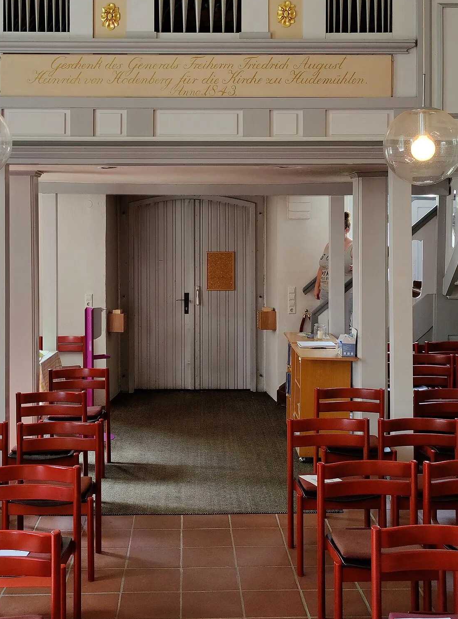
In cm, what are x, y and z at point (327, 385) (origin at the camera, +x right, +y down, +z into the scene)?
(90, 68, 780)

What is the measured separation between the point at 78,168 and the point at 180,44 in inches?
58.7

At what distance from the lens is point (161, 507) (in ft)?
22.4

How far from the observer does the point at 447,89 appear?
6201 mm

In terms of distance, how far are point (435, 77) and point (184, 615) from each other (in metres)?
4.10

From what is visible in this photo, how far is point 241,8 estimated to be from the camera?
6044 millimetres

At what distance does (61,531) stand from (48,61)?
344 centimetres

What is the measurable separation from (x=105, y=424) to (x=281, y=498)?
6.72ft

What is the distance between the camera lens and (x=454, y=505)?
16.6 ft

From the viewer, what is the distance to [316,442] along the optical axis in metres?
5.24

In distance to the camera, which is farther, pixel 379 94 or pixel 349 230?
pixel 349 230

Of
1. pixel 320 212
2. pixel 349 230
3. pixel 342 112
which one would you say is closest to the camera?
pixel 342 112

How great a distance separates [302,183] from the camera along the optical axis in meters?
8.77

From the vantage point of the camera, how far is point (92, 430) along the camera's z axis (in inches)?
220

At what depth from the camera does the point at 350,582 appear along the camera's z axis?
5.39 meters

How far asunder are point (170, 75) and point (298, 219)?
4.86 meters

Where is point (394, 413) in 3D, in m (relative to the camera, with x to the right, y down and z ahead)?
(1.28, 0.80, 6.63)

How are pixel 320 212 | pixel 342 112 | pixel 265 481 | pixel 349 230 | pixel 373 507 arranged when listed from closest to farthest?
pixel 373 507 < pixel 342 112 < pixel 265 481 < pixel 320 212 < pixel 349 230

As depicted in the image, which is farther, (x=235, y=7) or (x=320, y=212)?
(x=320, y=212)

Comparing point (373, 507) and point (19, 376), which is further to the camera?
point (19, 376)

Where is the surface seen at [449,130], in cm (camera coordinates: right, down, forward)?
(126, -103, 474)

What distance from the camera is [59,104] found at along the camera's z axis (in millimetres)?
6065

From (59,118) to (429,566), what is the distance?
413 centimetres
